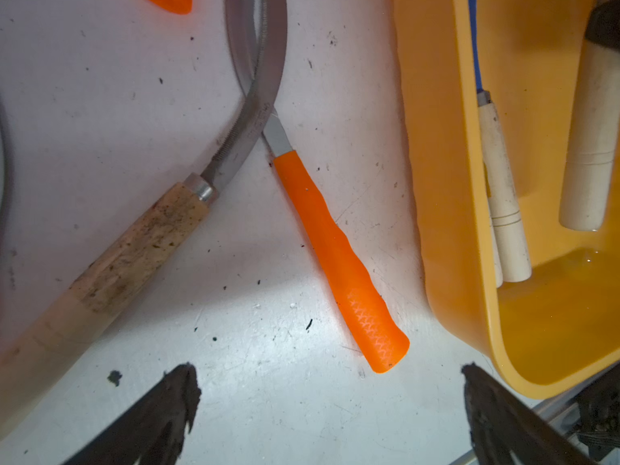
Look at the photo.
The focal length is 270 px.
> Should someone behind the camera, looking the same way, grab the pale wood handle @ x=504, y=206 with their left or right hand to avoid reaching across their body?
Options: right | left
right
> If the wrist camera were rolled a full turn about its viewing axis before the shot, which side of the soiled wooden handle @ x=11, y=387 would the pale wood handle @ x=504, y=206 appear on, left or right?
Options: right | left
right
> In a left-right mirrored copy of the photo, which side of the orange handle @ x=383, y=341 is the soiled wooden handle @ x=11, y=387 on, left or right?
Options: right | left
right
